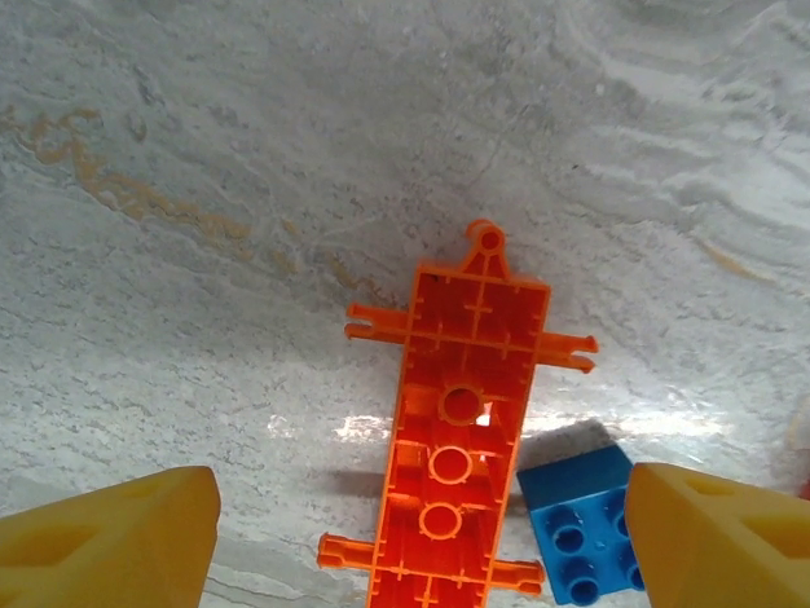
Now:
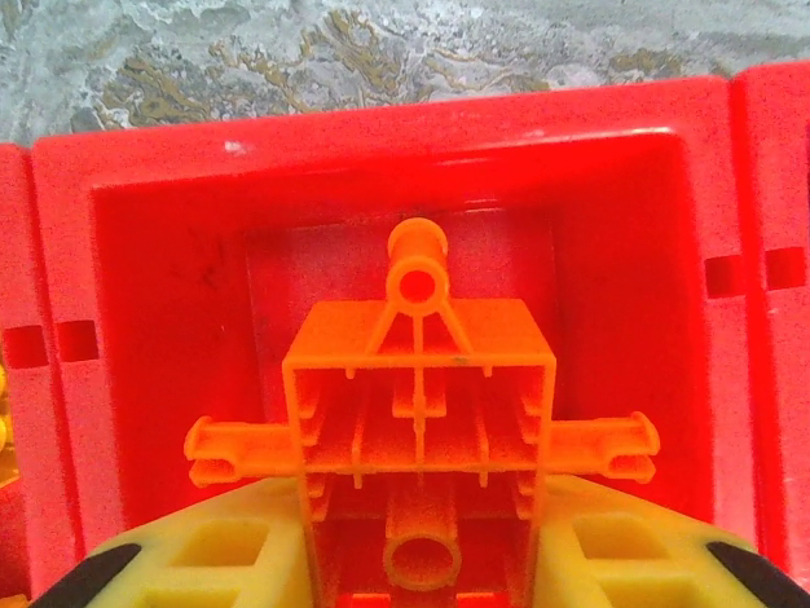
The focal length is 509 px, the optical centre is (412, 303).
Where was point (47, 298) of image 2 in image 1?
out of view
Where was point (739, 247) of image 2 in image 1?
out of view
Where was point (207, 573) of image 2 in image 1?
on the gripper
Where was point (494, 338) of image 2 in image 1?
moved
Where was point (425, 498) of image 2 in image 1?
moved
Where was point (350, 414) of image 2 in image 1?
moved
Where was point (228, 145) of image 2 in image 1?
moved
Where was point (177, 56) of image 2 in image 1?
out of view
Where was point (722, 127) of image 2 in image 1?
out of view
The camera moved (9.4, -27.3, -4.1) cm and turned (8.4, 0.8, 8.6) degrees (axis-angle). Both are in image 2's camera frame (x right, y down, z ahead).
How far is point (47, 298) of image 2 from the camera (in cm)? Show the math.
In image 1: out of view, so can't triangulate
Estimated depth ≈ 8.5 cm
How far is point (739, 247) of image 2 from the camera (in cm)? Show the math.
In image 1: out of view, so can't triangulate
Estimated depth ≈ 8.6 cm
